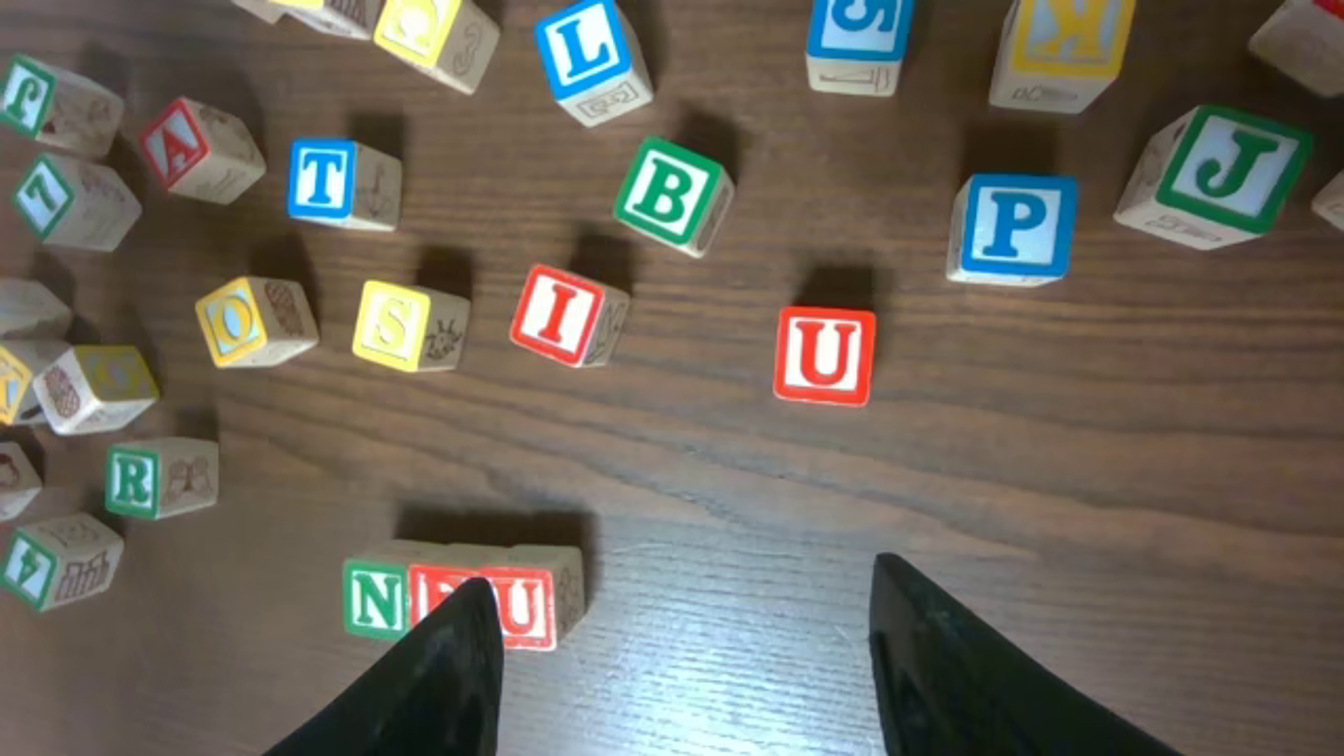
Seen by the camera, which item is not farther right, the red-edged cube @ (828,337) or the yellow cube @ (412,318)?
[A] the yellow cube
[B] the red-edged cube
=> A
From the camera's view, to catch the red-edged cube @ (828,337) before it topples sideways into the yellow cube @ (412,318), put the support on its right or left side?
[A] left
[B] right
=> A
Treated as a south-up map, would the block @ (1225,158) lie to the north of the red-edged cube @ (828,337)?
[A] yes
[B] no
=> B
